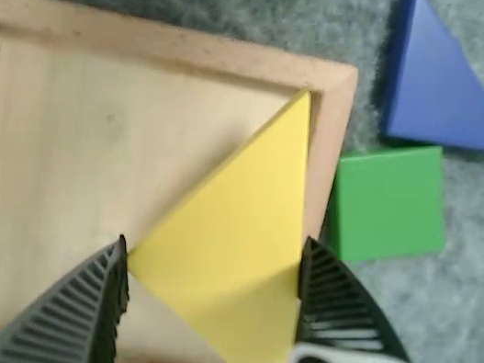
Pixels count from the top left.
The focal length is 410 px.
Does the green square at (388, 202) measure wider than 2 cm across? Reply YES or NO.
YES
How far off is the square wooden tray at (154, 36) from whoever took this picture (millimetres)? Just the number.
125
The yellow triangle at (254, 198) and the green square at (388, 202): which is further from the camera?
green square
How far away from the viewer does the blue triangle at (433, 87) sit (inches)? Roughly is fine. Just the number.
5
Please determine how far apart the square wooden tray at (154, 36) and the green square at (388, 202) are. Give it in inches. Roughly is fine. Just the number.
4
